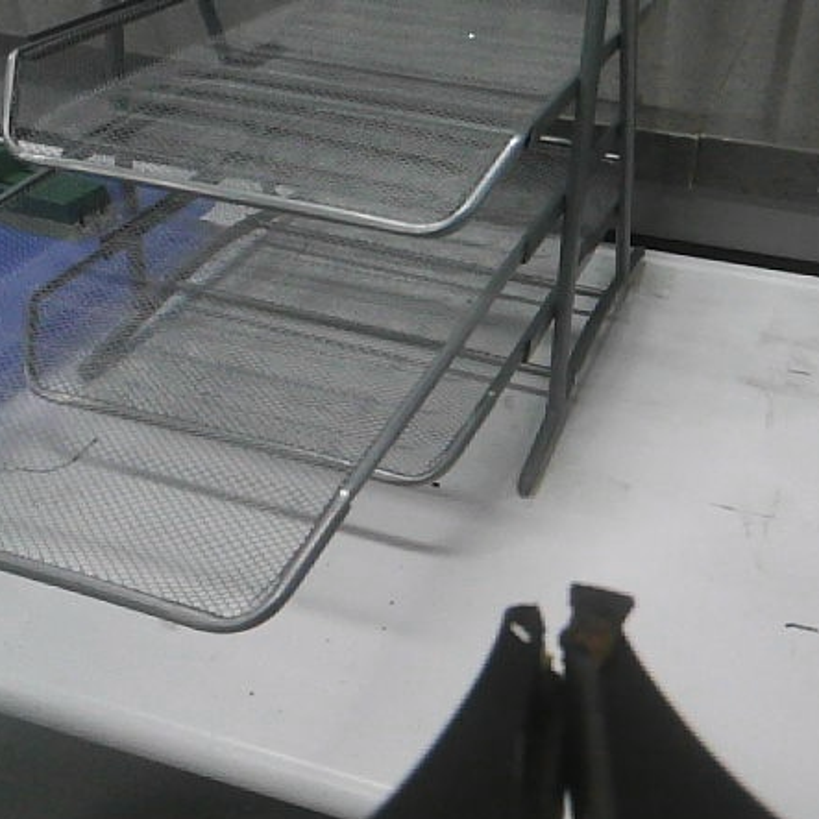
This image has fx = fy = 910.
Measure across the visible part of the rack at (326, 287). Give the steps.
Real size ≈ 34.2 cm
Edges: (19, 315), (605, 315)
Apparent size = 605 - 19 = 586 px
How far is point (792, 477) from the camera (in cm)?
50.7
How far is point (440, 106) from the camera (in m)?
0.496
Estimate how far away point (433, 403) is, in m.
0.539
